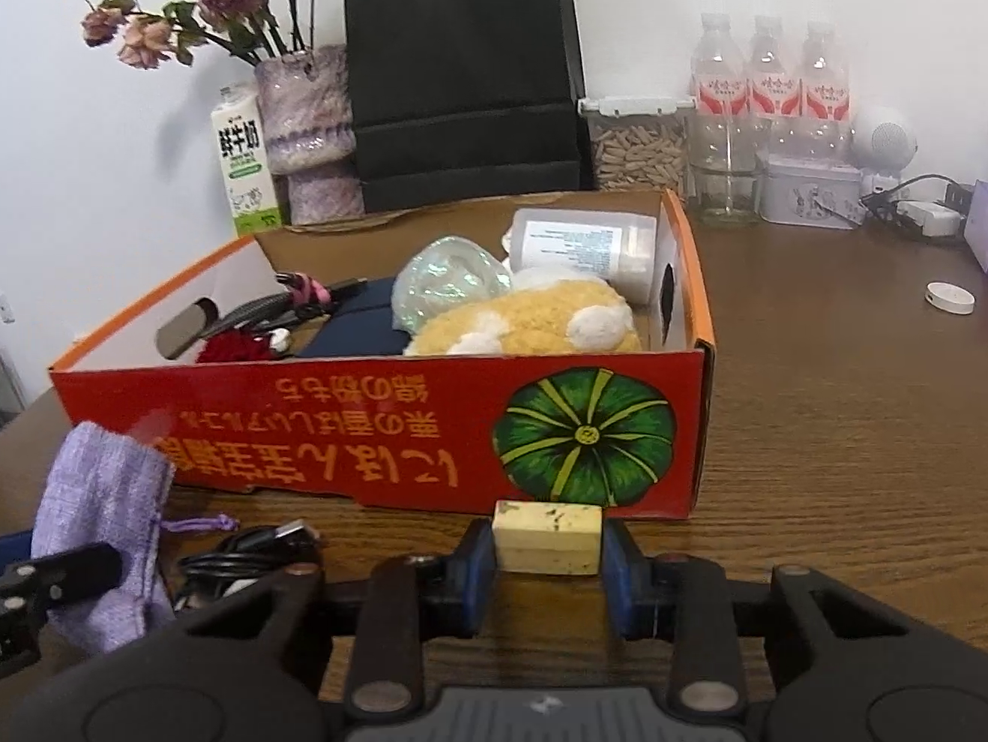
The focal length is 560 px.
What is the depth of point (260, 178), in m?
0.624
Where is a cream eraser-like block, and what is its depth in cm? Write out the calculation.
Location: (540, 538)
Opposite edges: (544, 573), (548, 503)
Size in pixels = √((548 - 544)² + (573 - 503)²) = 70 px
Real size ≈ 1.9 cm
Depth = focal length · real size / size in pixels = 560 · 1.9 / 70 = 15.2 cm
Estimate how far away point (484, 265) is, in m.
0.271
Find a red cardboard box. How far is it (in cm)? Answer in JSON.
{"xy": [402, 433], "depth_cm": 18.9}
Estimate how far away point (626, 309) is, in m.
0.227
